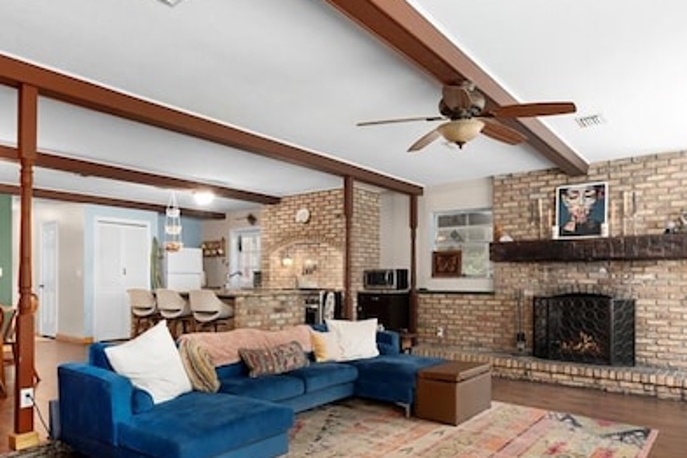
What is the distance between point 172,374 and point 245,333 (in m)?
1.13

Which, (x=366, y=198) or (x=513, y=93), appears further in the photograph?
(x=366, y=198)

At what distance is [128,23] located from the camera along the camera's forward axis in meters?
2.82

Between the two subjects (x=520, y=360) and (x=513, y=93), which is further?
(x=520, y=360)

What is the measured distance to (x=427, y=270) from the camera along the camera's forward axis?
744cm

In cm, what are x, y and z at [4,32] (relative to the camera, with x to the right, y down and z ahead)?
(-194, -111, 290)

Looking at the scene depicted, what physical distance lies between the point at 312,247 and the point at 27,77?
5202 mm

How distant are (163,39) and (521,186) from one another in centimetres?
492

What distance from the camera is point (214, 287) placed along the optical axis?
996 centimetres

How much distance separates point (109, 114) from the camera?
4.16 meters

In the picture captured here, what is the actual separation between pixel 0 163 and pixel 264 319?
365 centimetres

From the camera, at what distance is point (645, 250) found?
550cm

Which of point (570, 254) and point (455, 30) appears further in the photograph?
point (570, 254)

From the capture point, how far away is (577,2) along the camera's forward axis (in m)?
2.72

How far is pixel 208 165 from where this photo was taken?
20.5ft

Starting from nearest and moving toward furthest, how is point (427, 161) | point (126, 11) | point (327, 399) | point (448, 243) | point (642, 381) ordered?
point (126, 11) < point (327, 399) < point (642, 381) < point (427, 161) < point (448, 243)

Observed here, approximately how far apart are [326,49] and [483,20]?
91 cm

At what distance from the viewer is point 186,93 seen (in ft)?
12.7

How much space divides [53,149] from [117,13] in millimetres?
3407

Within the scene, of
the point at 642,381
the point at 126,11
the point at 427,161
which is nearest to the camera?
the point at 126,11

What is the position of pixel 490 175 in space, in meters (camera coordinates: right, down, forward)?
(1.93, -0.67, 6.85)

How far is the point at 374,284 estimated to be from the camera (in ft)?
23.8

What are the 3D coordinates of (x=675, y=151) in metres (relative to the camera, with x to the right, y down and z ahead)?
(3.56, -0.80, 5.68)
